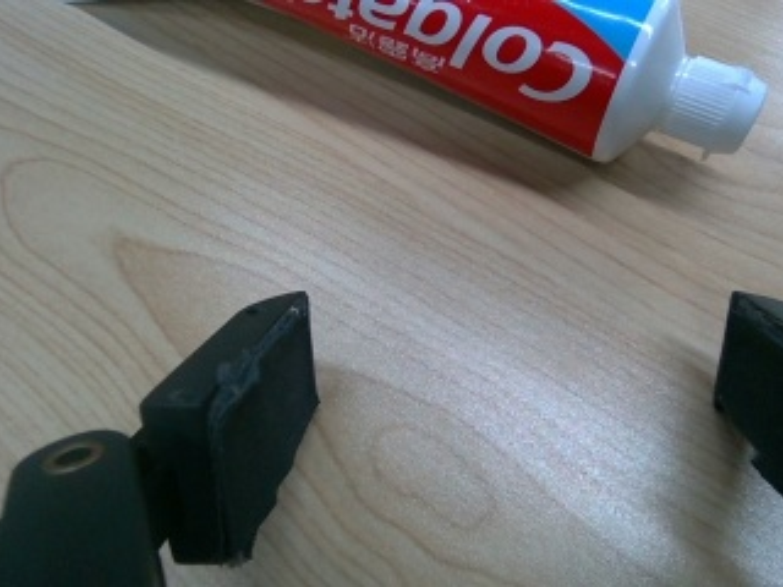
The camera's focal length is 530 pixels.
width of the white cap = 1.7 cm.
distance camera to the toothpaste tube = 10.6 cm.
